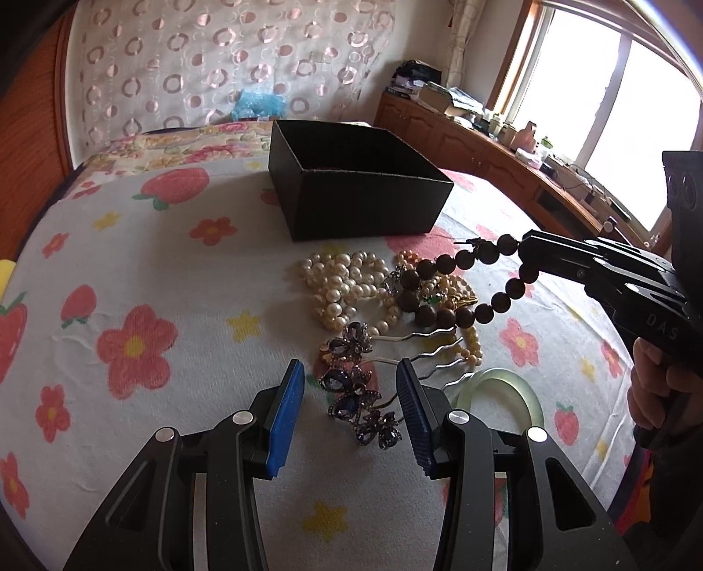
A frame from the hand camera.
- Given 14 centimetres, is point x=408, y=408 nearer the camera than that? Write 1 for yes and 0 for no.
- 1
- I need to know which of point x=211, y=493 and the purple jewelled hair comb near x=356, y=387 is farther from the camera.
- the purple jewelled hair comb near x=356, y=387
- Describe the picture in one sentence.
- Gripper jaws face jewelry and an open black box on a flowery cloth, while a hand at the right holds another gripper gripping a string of dark beads.
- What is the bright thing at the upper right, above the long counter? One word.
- Window
- Of the two, the open black box near x=360, y=189 and the wooden cabinet near x=483, y=149, which is closest to the camera?
- the open black box
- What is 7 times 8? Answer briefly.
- It's 56
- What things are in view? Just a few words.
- Box, beads, hair comb, bangle, grippers, window
